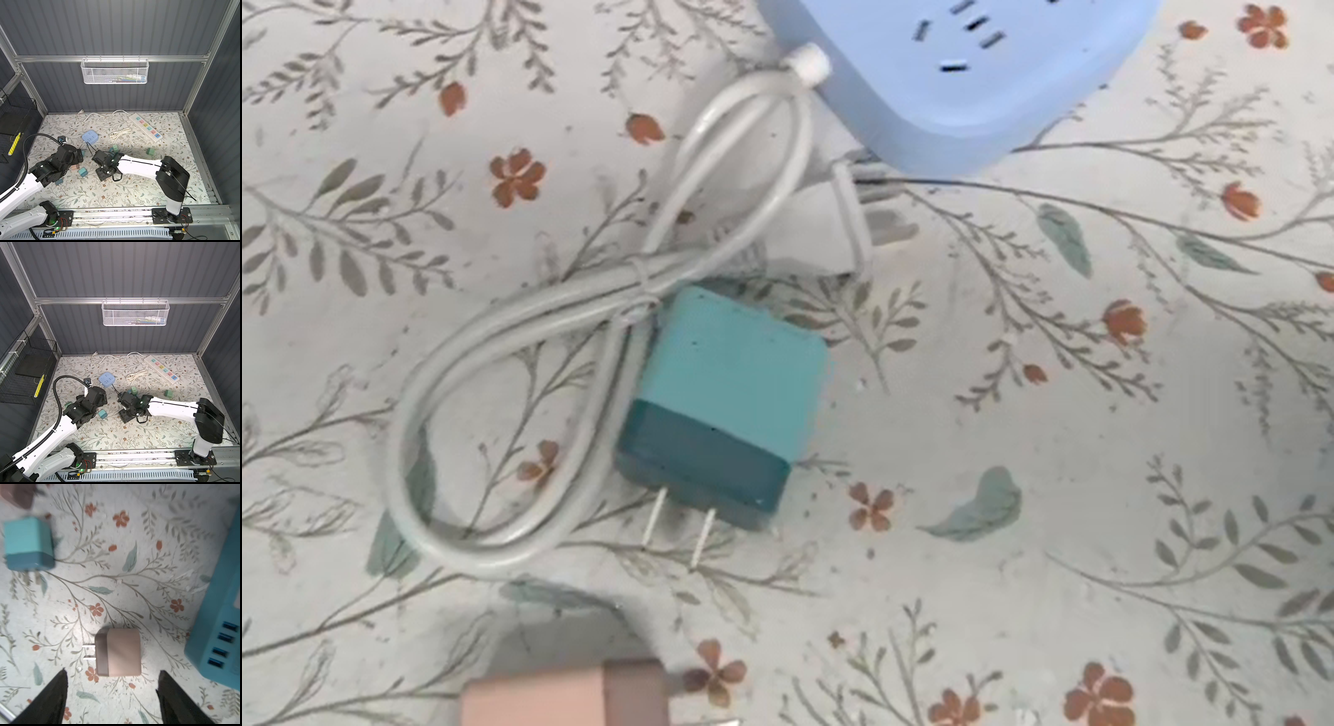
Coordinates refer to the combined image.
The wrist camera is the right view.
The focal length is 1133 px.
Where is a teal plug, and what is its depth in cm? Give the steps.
Position in the image: (716, 407)
Opposite edges: (691, 504), (757, 308)
Apparent span = sqrt((757 - 691)^2 + (504 - 308)^2) = 207 px
Physical span ≈ 4.7 cm
Depth = focal length * physical span / apparent span = 1133 * 4.7 / 207 = 25.7 cm
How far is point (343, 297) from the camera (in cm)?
30.7
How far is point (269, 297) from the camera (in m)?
0.306
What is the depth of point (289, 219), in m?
0.316
